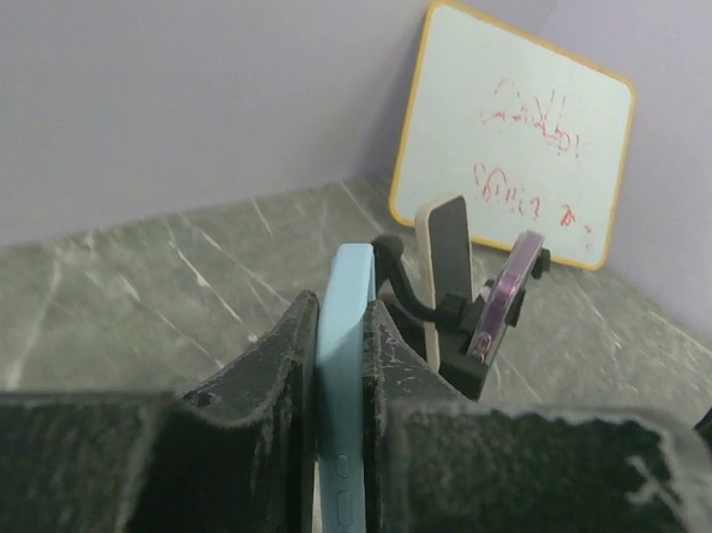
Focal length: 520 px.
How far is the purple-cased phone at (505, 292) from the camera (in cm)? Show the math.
Real size ≈ 7.6 cm
Endpoints: (476, 360), (532, 232)
Apparent size = √((532 − 476)² + (360 − 232)²) = 140 px
Distance from the camera = focal length × real size / apparent size = 520 × 7.6 / 140 = 28.2 cm
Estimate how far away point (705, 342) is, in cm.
74.6
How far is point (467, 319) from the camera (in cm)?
28.2
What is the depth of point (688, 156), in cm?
75.9
